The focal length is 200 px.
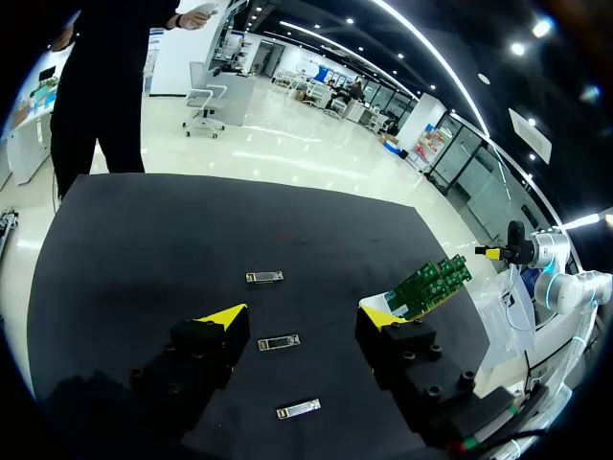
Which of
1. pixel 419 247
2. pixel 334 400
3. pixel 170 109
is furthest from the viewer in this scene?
pixel 170 109

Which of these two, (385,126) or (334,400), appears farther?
(385,126)

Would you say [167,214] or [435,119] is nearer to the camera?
[167,214]

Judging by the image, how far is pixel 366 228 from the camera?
52.5 cm

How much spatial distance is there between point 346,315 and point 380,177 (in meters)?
3.34

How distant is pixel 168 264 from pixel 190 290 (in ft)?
0.18

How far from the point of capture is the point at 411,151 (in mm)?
5022

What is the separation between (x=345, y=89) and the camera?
4739 mm

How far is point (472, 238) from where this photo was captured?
359.6cm

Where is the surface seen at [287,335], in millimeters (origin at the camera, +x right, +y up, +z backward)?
(-29, -145, -258)

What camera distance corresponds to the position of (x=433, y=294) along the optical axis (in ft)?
0.83

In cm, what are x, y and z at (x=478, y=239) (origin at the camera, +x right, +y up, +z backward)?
(420.9, -14.2, -367.1)

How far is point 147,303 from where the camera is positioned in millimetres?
194

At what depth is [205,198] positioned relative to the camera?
0.36 m

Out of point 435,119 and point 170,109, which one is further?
point 435,119

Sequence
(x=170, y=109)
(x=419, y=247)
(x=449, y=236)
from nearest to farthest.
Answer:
(x=419, y=247) < (x=170, y=109) < (x=449, y=236)

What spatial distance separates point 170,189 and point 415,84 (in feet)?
23.09

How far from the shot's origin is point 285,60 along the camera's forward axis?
4239mm

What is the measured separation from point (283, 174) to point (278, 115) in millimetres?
2214

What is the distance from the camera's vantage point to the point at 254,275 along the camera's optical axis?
29.8 cm

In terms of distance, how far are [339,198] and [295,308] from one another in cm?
36.4

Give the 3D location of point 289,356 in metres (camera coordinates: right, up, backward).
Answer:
(-0.025, -0.169, -0.239)

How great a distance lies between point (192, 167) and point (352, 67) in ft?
19.30
